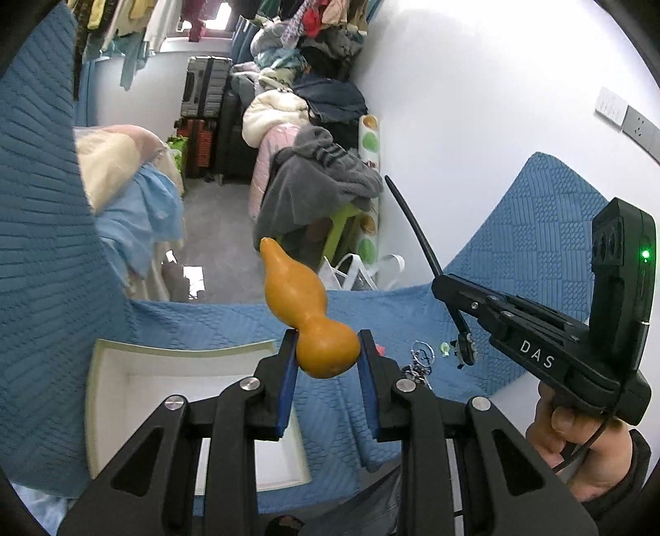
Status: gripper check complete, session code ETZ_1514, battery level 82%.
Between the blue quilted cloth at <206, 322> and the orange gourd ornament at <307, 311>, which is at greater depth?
The blue quilted cloth.

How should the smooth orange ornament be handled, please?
Grip it gently at its narrow waist

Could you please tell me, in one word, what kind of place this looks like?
Bedroom

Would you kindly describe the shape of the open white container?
Rectangular, with raised sides

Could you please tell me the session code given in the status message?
The session code is ETZ_1514.

